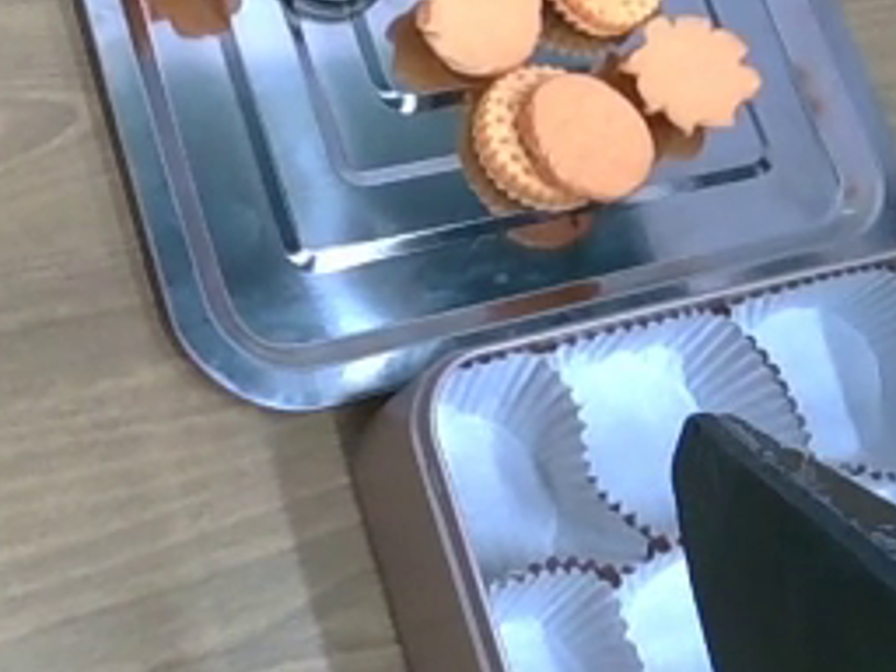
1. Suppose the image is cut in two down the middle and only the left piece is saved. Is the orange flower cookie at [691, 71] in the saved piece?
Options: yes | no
no
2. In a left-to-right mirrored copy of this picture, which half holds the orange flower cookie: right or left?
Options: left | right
left
